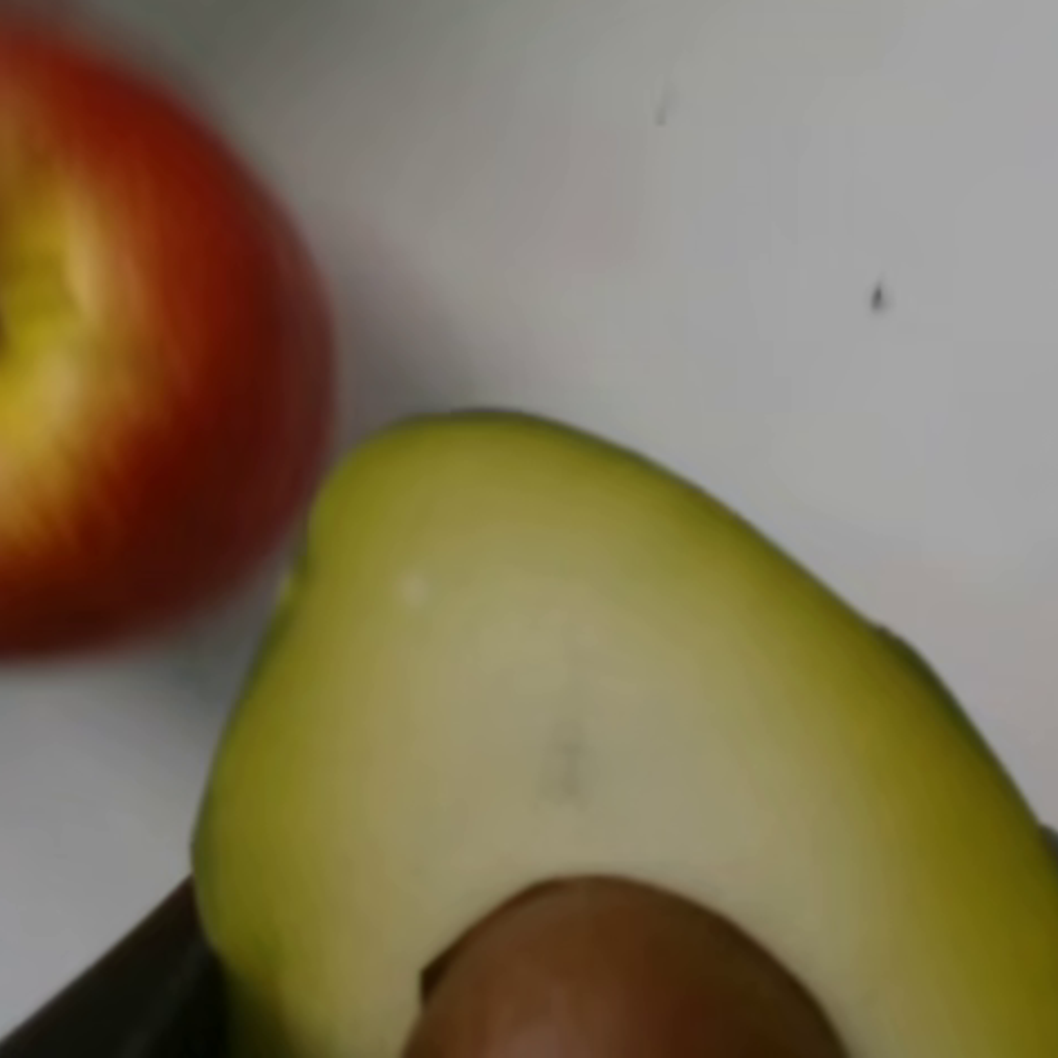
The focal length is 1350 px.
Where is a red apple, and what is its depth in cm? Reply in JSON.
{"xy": [104, 328], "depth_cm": 16.1}
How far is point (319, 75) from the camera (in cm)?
22.8
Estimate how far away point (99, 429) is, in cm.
16.2
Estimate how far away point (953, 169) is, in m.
0.238
